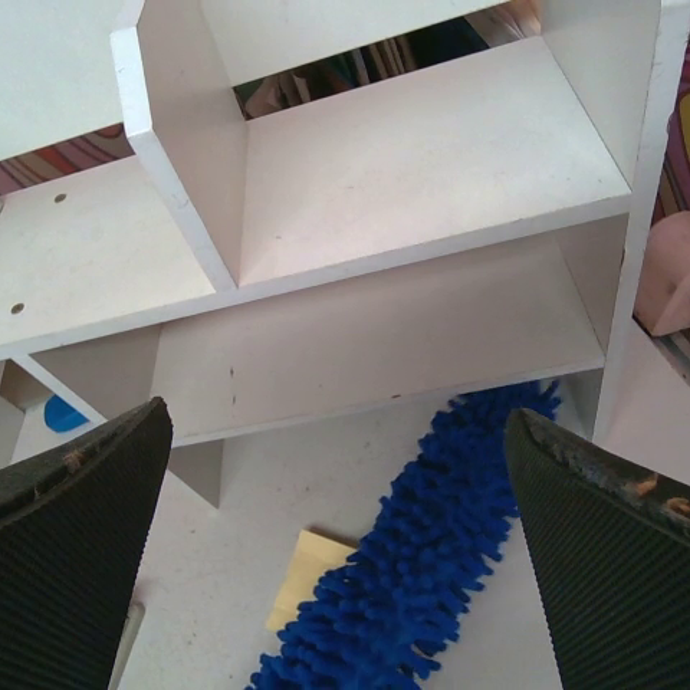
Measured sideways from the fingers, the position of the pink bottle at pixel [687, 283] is 260 millimeters right.
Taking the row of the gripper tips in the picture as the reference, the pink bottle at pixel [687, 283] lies above it.
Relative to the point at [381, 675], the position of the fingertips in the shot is higher.
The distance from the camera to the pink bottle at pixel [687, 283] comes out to 427 millimeters.
